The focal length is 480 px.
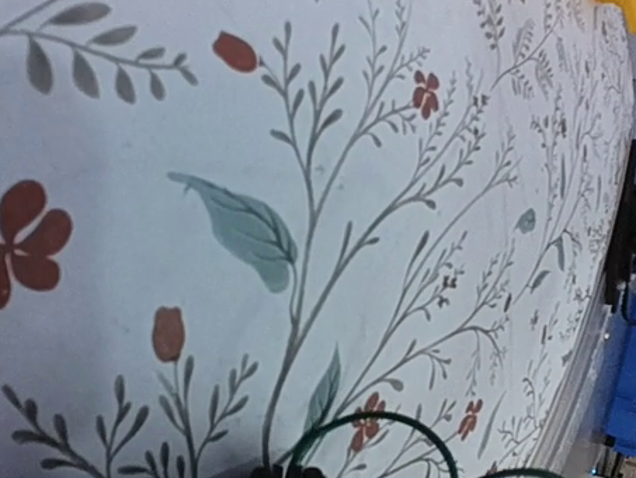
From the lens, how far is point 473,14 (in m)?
0.14

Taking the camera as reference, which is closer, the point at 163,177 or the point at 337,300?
the point at 163,177

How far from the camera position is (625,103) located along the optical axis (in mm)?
406

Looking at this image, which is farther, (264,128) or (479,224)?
(479,224)

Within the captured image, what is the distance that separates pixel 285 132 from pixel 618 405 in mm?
677

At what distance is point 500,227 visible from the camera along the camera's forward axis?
16.8 centimetres

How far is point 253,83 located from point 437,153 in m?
0.07

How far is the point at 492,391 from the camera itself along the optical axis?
18.5cm

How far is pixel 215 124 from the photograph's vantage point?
7.7 centimetres

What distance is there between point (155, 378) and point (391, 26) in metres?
0.09

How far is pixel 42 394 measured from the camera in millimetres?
59

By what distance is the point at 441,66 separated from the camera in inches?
5.02

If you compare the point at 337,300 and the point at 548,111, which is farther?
the point at 548,111

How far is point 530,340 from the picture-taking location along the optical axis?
0.21 m

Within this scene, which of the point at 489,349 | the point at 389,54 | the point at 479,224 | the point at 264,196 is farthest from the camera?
the point at 489,349

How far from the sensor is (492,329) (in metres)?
0.17

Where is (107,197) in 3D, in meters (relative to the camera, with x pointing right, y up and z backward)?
(-0.031, 0.006, -0.065)

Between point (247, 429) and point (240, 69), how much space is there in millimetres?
68

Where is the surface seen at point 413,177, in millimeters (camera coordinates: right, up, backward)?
(25, 16, -121)

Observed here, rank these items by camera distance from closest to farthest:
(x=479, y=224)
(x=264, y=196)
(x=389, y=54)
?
(x=264, y=196)
(x=389, y=54)
(x=479, y=224)

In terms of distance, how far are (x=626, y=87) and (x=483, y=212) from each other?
403 mm

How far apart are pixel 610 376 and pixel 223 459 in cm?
54.5

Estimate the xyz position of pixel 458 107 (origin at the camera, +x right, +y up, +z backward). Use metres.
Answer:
(0.042, 0.039, -0.136)
